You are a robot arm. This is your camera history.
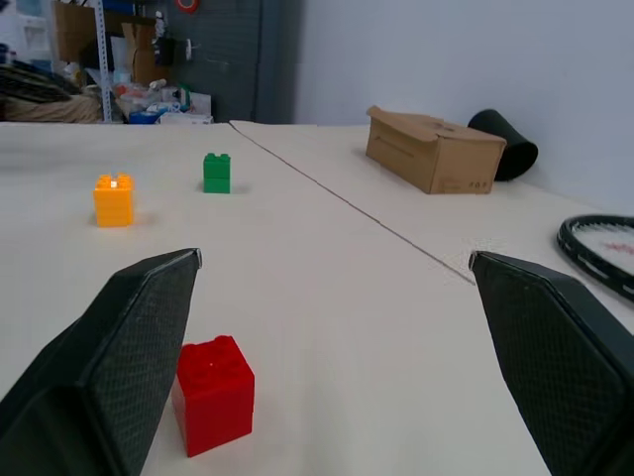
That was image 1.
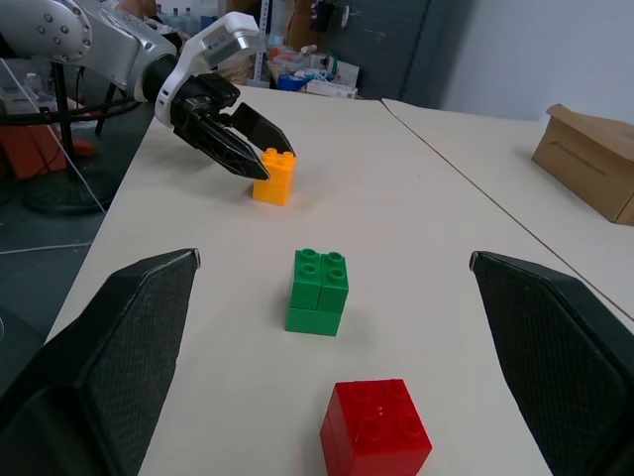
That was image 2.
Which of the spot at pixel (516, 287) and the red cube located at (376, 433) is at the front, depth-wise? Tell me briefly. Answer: It looks like the spot at pixel (516, 287) is nearer.
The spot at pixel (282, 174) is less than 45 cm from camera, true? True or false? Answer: true
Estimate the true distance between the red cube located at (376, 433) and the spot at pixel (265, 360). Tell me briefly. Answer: roughly 8.1 cm
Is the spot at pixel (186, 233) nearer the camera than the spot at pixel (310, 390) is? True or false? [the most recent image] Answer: false
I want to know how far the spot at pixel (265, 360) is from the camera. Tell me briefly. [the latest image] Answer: About 20.5 cm.
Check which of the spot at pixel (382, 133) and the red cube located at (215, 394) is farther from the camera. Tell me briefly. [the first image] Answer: That would be the spot at pixel (382, 133).
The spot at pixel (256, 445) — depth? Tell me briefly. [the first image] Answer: Somewhere near 17.9 cm.
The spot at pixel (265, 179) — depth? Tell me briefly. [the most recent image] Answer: Maybe 31.7 cm.
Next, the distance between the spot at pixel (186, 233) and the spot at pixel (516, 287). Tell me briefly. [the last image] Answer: Close to 24.4 cm.
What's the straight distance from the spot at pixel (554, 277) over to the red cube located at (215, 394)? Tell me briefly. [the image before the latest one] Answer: It's about 13.3 cm.
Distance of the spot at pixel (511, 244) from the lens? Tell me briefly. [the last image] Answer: I'd say 35.5 cm.
